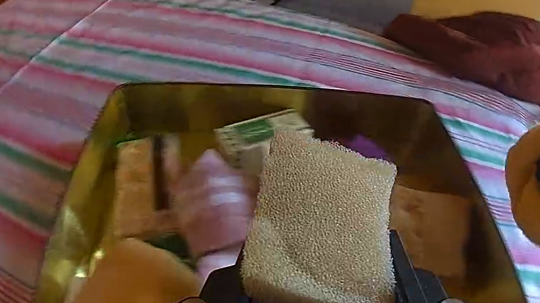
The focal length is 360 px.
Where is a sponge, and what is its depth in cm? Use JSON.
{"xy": [318, 274], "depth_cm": 9.1}
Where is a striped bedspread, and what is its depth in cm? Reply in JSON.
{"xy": [24, 61], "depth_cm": 31.2}
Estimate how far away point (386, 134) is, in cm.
32.3
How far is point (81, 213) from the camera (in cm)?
19.2
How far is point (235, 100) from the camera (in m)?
0.281
